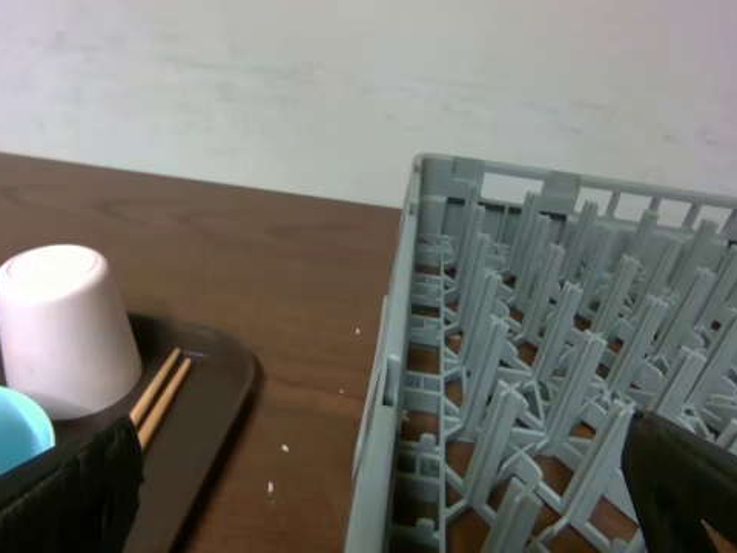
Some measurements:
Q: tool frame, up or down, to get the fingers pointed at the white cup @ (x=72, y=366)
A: down
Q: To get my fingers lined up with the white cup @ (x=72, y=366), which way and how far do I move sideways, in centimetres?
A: left by 16.8 cm
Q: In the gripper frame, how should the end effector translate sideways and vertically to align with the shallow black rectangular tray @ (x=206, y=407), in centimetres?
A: left by 10.3 cm; down by 13.4 cm
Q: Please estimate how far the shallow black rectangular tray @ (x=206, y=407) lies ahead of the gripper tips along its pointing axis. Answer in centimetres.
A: about 17.5 cm
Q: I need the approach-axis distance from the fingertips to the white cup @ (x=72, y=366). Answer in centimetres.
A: about 15.8 cm
